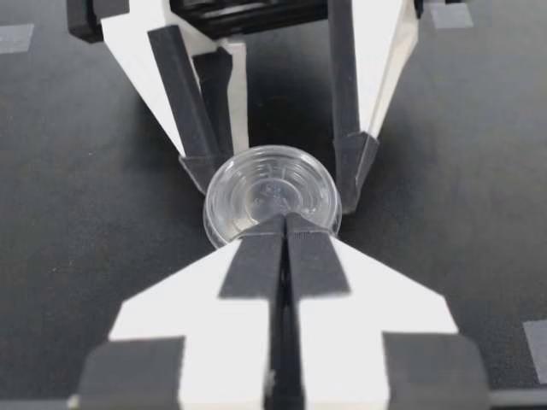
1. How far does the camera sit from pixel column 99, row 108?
approx. 241 mm
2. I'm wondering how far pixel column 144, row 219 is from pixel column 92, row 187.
approx. 28 mm
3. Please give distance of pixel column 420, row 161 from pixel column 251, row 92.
approx. 80 mm
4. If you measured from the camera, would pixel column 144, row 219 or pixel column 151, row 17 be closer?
pixel column 151, row 17
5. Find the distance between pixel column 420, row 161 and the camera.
approx. 224 mm
